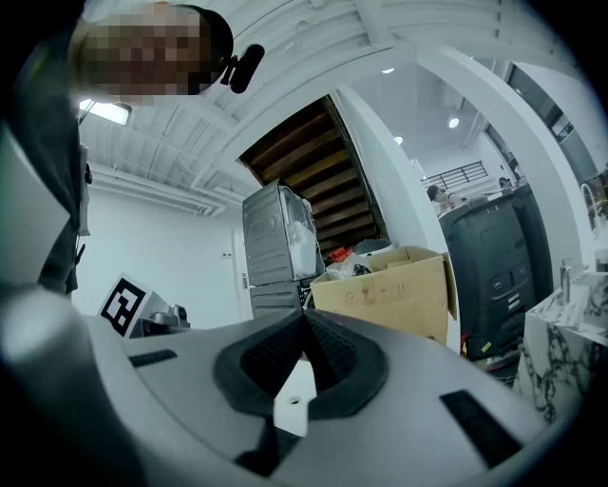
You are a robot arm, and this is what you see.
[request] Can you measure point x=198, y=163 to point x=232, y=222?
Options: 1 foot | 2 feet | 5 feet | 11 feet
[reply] 5 feet
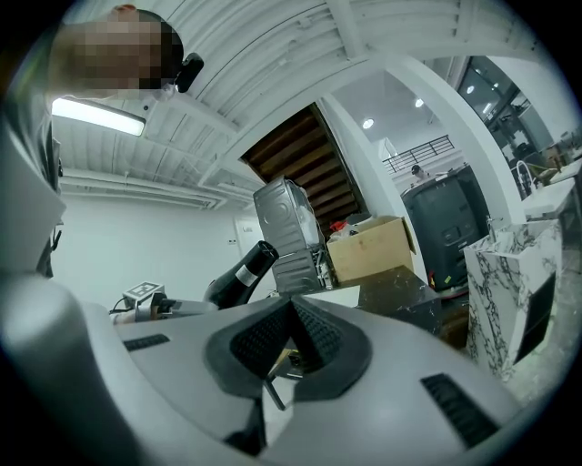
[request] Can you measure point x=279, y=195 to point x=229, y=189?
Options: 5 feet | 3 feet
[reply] 5 feet
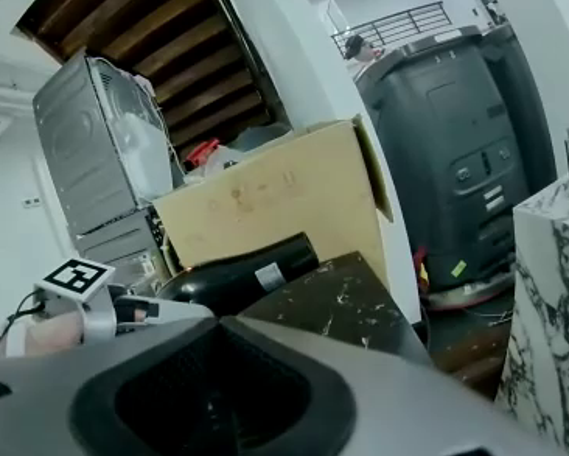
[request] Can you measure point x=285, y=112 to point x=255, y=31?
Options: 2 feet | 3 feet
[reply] 3 feet
